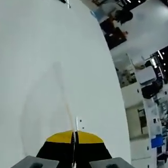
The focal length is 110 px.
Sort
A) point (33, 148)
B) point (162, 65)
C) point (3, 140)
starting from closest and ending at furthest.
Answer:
point (3, 140), point (33, 148), point (162, 65)

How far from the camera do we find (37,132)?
0.30 metres

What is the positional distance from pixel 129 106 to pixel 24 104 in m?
2.23

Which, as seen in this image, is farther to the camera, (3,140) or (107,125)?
(107,125)

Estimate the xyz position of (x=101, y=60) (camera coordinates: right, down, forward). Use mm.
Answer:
(141, -193, 887)

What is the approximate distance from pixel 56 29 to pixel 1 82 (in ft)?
1.46

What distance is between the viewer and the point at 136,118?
364.2 centimetres

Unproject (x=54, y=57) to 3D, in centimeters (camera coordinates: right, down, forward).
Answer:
(-13.2, -11.6, 47.5)

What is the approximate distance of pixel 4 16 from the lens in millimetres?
316

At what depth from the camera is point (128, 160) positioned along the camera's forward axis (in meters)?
0.69

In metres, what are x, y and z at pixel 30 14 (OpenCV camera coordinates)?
(-0.272, -0.359, 0.440)

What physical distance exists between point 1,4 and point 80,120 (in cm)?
66.5

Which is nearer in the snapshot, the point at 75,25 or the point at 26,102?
the point at 26,102

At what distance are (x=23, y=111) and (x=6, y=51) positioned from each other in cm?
20.9

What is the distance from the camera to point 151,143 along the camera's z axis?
5.563 feet

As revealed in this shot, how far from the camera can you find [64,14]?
718 millimetres

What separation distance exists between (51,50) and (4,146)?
42.9 cm

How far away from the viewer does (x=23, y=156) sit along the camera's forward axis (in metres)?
0.23

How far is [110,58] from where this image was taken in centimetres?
109.7

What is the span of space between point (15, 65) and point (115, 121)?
26.72 inches

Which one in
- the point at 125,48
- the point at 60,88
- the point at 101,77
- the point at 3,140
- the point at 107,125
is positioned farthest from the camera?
the point at 125,48

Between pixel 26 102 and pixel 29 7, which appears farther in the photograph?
pixel 29 7

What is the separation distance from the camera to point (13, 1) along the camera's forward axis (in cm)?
36.9
